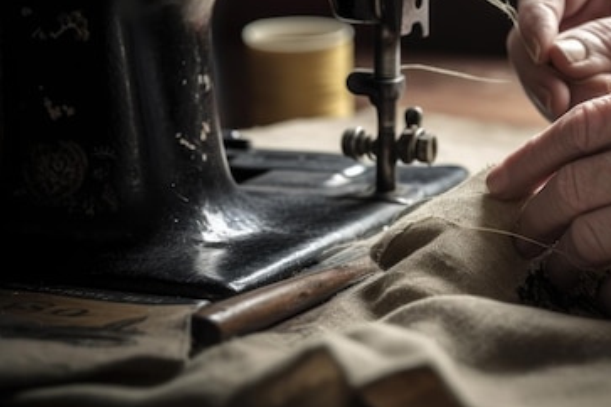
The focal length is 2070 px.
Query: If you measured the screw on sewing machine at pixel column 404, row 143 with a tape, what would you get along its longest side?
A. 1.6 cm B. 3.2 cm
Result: B
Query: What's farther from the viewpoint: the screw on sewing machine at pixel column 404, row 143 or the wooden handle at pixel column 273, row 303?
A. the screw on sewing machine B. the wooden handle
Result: A
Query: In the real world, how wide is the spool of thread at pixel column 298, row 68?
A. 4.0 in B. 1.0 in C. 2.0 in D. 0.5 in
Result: C
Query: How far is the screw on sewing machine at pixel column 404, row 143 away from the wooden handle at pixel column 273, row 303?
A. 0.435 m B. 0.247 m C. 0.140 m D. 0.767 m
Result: C
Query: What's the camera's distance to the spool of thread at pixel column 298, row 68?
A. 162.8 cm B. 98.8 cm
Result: B
